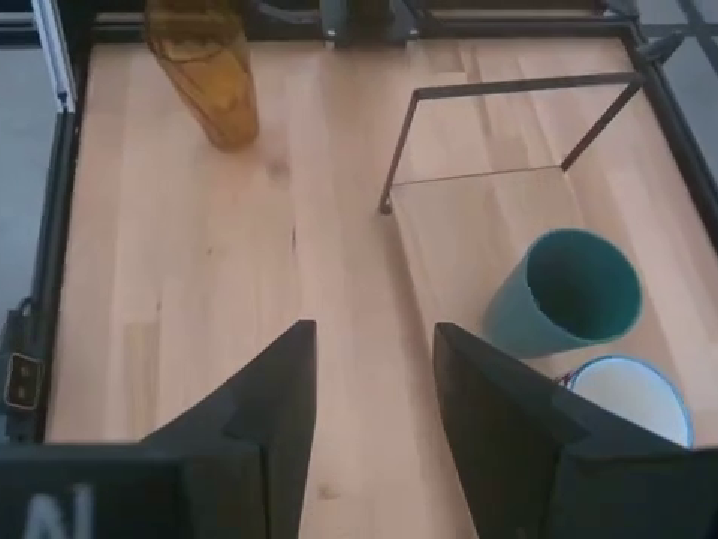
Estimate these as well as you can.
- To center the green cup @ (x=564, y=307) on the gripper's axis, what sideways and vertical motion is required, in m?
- It's 0.178 m to the right and 0.114 m down in the gripper's frame.
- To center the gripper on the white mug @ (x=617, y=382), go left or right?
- Right for the white mug @ (x=617, y=382).
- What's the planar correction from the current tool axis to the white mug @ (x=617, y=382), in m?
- In the tool frame, pointing the fingers straight at the white mug @ (x=617, y=382) calls for a shift of 0.179 m to the right and 0.129 m down.
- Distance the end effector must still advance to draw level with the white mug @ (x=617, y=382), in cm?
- The white mug @ (x=617, y=382) is 18.3 cm ahead.
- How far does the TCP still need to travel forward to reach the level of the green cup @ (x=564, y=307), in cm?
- About 27.0 cm along the axis.
